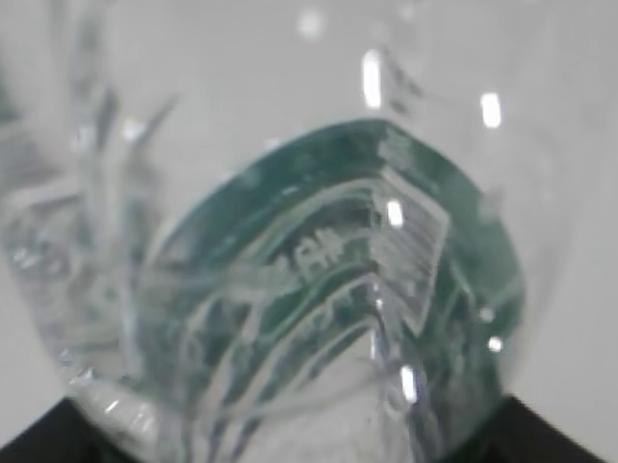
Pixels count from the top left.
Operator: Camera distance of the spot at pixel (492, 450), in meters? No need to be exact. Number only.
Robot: 0.08
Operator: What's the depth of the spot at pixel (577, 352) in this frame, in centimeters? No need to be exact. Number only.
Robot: 30
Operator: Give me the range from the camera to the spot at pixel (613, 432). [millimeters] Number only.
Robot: 300
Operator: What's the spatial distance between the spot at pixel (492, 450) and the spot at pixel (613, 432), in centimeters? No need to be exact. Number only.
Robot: 25
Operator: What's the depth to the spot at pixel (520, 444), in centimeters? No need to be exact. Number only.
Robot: 8
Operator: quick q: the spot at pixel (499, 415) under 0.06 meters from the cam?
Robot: No
